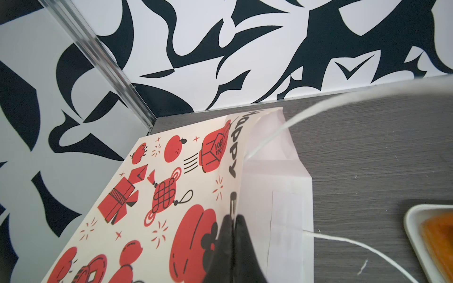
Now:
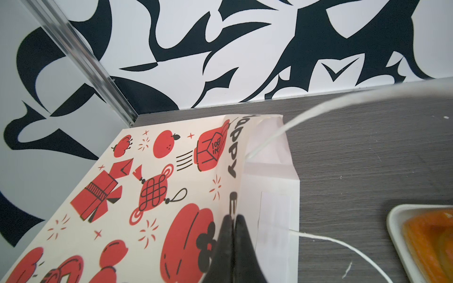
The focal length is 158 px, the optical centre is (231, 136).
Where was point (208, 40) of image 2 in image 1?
[221, 46]
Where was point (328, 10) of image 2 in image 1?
[340, 9]
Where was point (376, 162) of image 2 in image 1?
[393, 161]
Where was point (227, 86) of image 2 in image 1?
[240, 88]
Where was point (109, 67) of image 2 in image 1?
[131, 75]
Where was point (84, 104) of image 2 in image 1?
[110, 110]
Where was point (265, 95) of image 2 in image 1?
[277, 95]
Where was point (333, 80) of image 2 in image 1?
[347, 78]
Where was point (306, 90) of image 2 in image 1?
[319, 89]
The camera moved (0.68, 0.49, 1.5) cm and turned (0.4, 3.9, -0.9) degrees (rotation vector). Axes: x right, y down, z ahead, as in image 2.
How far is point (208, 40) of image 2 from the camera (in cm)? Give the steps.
Same point in image 1: (221, 46)
Lens distortion: small, but non-square pixels can throw off triangulation
Depth ≈ 35.9 cm
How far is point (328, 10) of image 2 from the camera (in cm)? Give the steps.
Same point in image 1: (340, 9)
Lens distortion: small, but non-square pixels can throw off triangulation
Depth ≈ 31.7 cm
